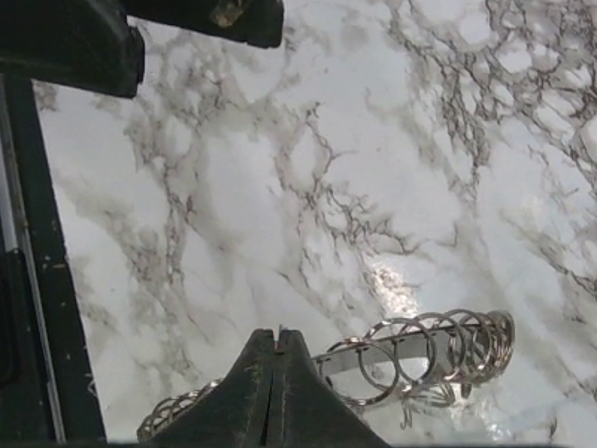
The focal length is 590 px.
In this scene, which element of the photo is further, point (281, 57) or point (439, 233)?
point (281, 57)

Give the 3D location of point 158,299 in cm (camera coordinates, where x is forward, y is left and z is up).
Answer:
(40.1, 9.6, -5.2)

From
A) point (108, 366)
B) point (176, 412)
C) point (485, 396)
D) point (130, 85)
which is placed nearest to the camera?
point (130, 85)

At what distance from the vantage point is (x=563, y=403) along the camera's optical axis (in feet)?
1.00

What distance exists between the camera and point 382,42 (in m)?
0.47

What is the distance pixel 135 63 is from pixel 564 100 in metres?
0.36

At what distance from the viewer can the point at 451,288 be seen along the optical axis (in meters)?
0.35

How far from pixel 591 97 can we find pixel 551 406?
211 mm

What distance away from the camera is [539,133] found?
0.39m

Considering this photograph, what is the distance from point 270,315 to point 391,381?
0.09 metres

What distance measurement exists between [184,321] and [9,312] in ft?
0.45

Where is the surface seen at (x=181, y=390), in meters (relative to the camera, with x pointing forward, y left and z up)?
(0.363, 0.074, -0.105)

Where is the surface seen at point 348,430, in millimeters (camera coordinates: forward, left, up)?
(82, -7, -30)

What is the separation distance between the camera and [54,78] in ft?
0.40

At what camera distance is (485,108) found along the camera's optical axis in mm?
411

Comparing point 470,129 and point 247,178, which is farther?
point 247,178

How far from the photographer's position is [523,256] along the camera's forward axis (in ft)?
1.15

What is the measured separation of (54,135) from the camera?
511mm

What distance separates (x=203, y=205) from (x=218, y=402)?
0.34 metres

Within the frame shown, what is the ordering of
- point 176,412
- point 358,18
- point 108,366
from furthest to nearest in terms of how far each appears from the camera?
point 358,18
point 108,366
point 176,412

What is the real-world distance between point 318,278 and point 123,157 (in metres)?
0.20

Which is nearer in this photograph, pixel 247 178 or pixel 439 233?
pixel 439 233

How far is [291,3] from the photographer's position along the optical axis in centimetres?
51.6
